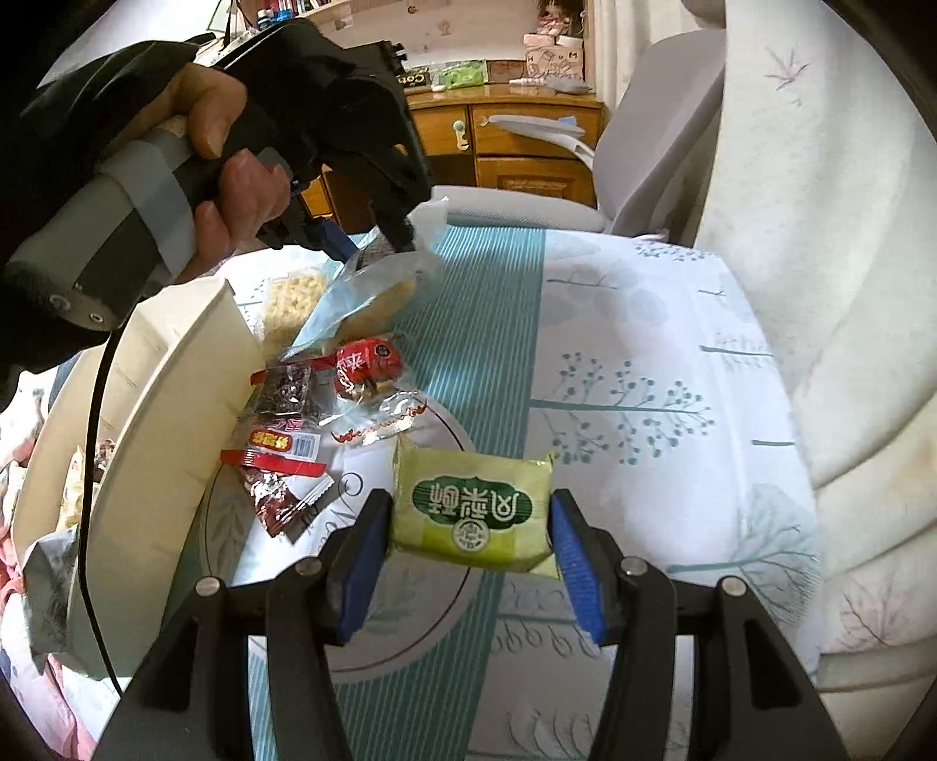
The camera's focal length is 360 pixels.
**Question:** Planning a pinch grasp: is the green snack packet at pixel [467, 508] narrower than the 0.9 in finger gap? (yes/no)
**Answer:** no

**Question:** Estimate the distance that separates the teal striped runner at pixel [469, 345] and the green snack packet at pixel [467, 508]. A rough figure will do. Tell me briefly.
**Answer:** Around 7 in, point to point.

